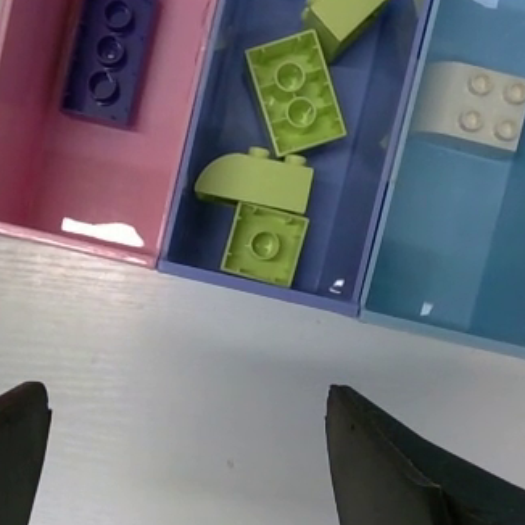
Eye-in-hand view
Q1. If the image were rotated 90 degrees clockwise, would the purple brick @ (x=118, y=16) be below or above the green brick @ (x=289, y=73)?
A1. above

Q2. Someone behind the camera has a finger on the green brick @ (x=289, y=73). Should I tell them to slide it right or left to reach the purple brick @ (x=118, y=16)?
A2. left

